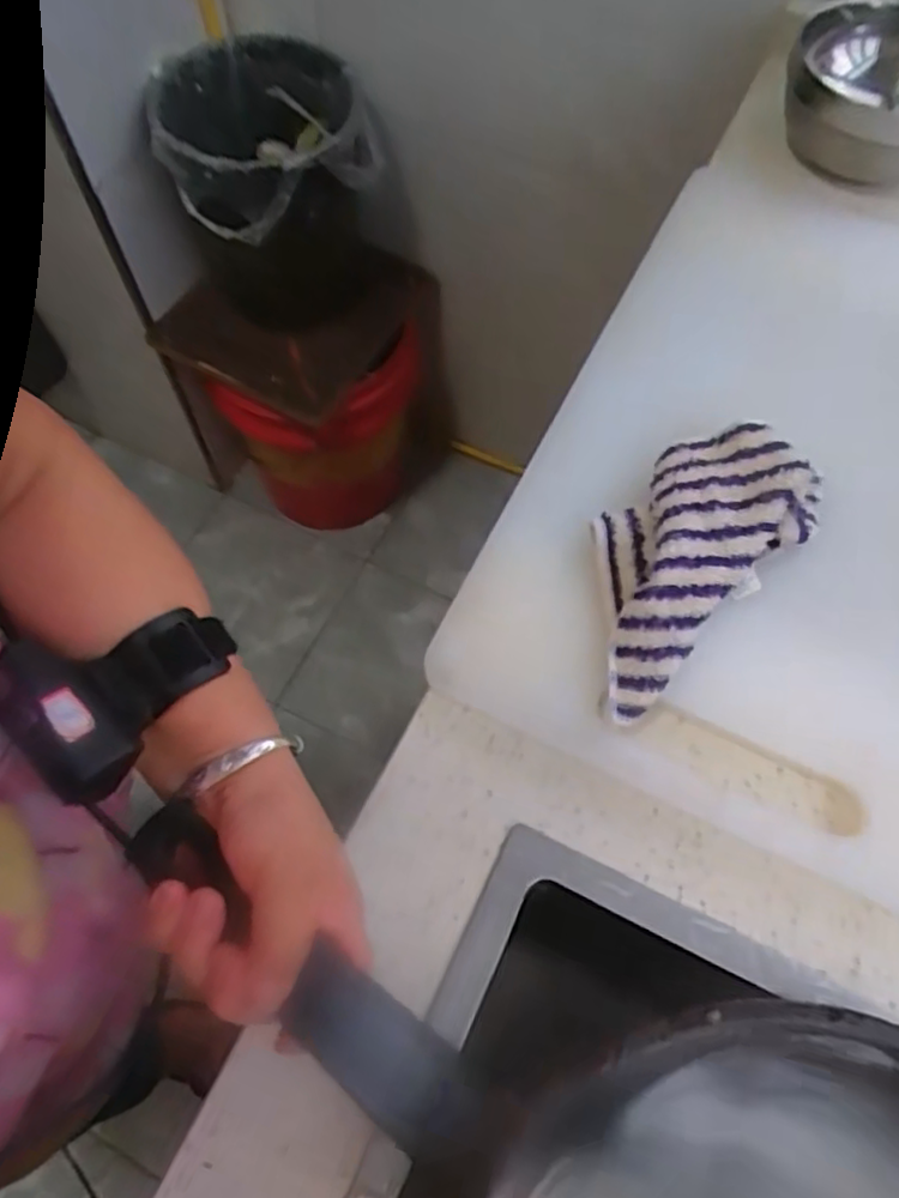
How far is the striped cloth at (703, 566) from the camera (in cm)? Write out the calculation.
Edge pixels: (819, 476), (605, 709)
Real size ~ 18.4 cm
Size in pixels = sqrt((819 - 605)**2 + (709 - 476)**2) = 316 px
Focal length ~ 760 px
Depth = focal length * real size / size in pixels = 760 * 18.4 / 316 = 44.3 cm
